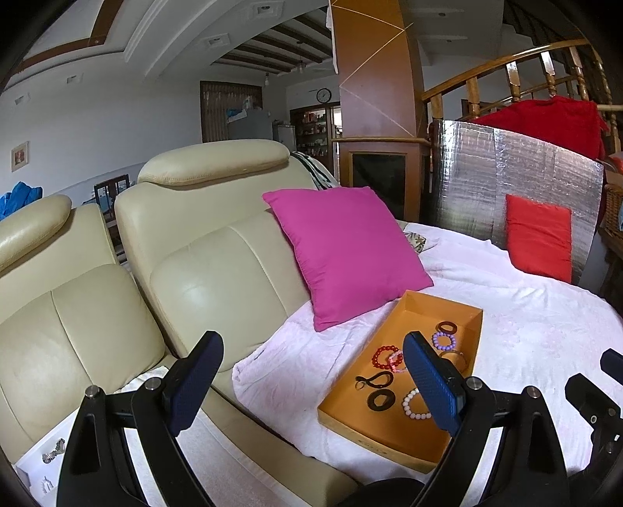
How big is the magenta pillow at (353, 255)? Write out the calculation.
True size ≈ 33.2 cm
Edges: (328, 189), (374, 308)
Apparent size = √((374 - 328)² + (308 - 189)²) = 128 px
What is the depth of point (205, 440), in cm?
28.9
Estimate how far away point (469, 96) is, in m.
0.78
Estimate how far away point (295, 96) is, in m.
4.25
